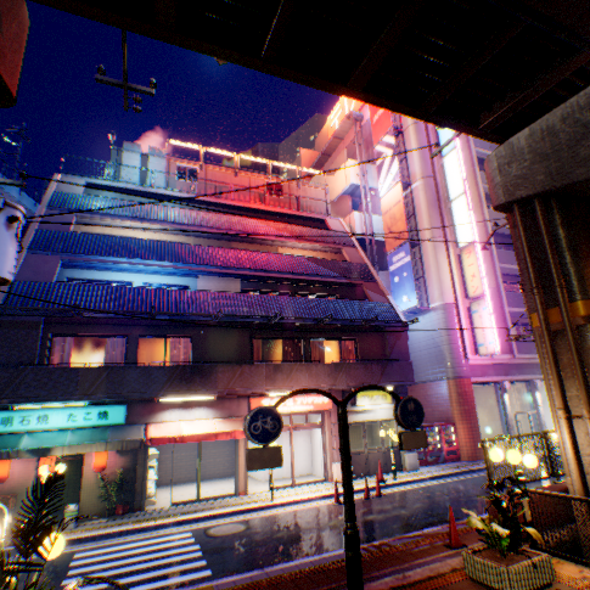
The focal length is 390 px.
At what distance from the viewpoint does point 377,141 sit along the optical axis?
2973 cm

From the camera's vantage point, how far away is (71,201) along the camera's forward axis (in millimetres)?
21151

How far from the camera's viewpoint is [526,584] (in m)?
6.05

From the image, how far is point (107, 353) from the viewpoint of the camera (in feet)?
55.6

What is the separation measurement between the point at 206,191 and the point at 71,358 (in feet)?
46.9

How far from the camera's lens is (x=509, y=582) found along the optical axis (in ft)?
19.6

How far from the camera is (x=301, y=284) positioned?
23.0 metres

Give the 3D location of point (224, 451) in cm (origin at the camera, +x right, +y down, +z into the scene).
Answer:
(-390, 888, 2270)

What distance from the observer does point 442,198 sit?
25.3m

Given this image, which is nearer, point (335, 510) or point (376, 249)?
point (335, 510)

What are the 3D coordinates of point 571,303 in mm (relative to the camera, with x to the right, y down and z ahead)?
(5966, 168, 7906)

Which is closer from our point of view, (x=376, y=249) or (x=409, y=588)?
(x=409, y=588)

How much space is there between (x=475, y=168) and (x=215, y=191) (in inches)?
738

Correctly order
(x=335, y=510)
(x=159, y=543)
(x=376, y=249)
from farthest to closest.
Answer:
(x=376, y=249) > (x=335, y=510) > (x=159, y=543)

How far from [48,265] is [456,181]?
23309 mm

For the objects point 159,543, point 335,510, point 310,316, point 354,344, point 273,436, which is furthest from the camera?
point 354,344

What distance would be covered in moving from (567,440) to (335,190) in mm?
27314

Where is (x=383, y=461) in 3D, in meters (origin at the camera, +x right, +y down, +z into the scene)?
(4.50, 8.27, 19.21)

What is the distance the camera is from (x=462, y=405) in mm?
21730

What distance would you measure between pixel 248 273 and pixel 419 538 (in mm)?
14258

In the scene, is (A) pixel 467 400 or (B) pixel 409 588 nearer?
(B) pixel 409 588

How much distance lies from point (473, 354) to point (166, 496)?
18152 mm

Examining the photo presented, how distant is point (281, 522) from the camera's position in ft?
43.0
